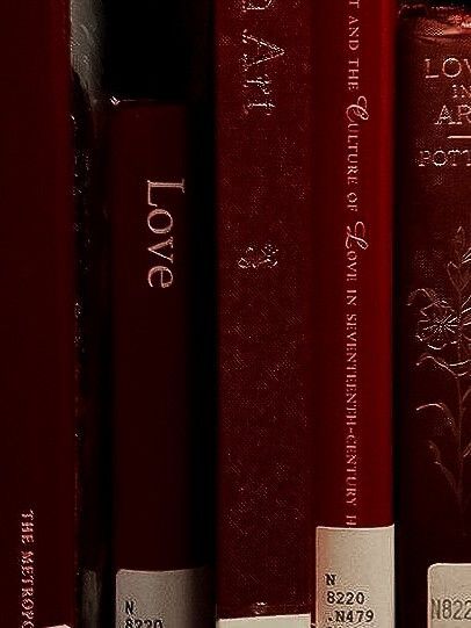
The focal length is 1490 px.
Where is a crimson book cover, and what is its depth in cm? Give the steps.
Location: (153, 370)
Endpoints: (149, 106), (162, 621)
Span in pixels = √((162 - 149)² + (621 - 106)²) = 515 px
True span ≈ 14.0 cm
Depth = focal length × true span / span in pixels = 1490 × 14.0 / 515 = 40.5 cm
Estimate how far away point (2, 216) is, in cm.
38.5
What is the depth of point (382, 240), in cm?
40.8
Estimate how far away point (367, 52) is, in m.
0.405
